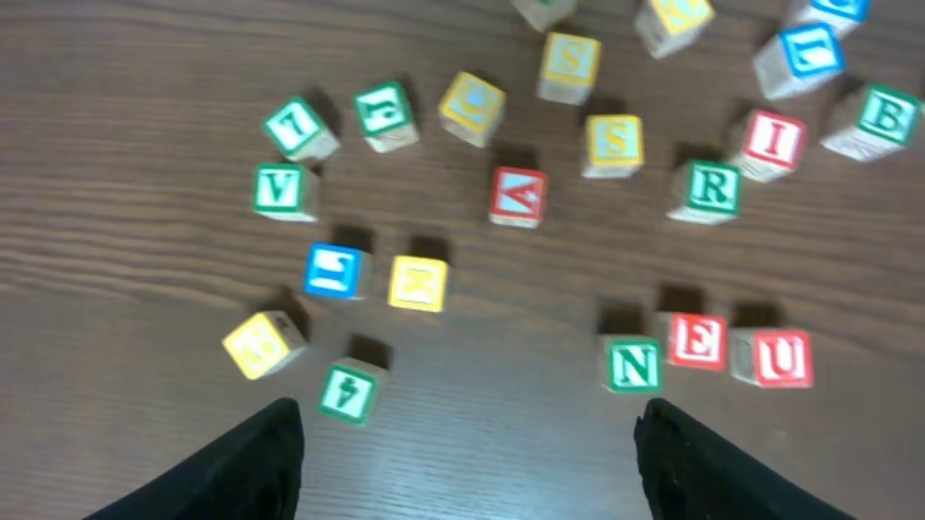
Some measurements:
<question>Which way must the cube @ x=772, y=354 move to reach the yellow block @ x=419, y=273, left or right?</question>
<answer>left</answer>
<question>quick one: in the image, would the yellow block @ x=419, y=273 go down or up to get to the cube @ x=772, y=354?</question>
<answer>down</answer>
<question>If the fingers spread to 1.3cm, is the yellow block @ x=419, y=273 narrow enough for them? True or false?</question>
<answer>false</answer>
